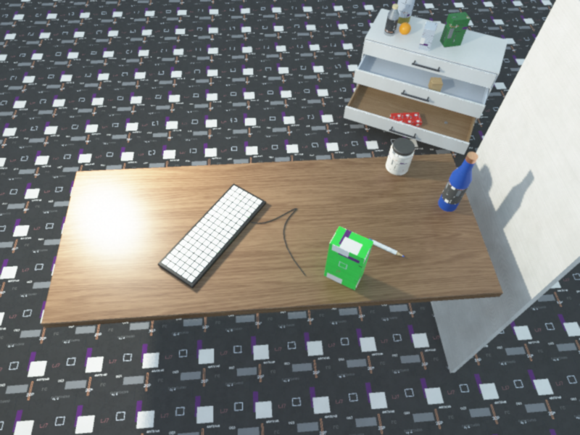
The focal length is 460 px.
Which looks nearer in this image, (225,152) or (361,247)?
(361,247)

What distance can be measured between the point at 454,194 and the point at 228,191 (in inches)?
27.62

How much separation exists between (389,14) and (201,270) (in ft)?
6.046

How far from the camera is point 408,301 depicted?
1290mm

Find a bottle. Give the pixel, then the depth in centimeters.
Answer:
[457, 184], 134.1 centimeters

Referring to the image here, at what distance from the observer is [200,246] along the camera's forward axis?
1.344 metres

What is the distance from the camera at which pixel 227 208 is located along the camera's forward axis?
1422 mm

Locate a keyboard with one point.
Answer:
(212, 235)

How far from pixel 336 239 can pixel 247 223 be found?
0.339m

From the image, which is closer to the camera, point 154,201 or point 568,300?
point 154,201

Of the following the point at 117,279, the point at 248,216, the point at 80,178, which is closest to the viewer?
the point at 117,279

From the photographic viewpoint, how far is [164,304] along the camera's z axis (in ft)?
4.111

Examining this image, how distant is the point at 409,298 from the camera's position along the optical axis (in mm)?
1279

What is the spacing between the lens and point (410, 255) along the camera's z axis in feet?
4.451

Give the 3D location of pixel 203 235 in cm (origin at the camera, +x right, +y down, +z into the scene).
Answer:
(-25.8, 5.5, 136.0)

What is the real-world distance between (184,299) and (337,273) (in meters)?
0.430

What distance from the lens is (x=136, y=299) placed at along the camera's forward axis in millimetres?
1260

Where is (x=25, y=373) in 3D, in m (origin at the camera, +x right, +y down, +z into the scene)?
(-1.116, 0.658, 1.920)

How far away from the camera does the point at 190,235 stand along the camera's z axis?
53.53 inches

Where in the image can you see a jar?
(400, 156)
